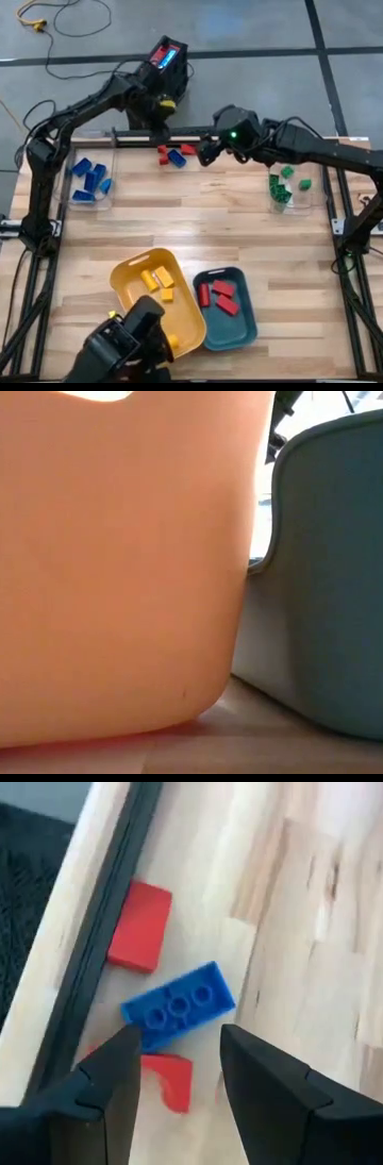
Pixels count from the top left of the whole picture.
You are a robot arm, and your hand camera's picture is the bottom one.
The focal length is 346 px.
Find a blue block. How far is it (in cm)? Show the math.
Position in the image: (178, 1003)
Opposite edges: (166, 983), (188, 1031)
Size in the image = √((188 − 166)² + (1031 − 983)²) = 53 px
Actual size ≈ 3.2 cm
Distance from the camera = focal length × actual size ÷ size in the image = 346 × 3.2 ÷ 53 = 20.9 cm
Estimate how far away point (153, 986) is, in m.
0.227
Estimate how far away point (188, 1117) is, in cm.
22.0
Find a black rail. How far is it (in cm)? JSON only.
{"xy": [94, 942], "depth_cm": 20.9}
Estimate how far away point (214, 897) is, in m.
0.243
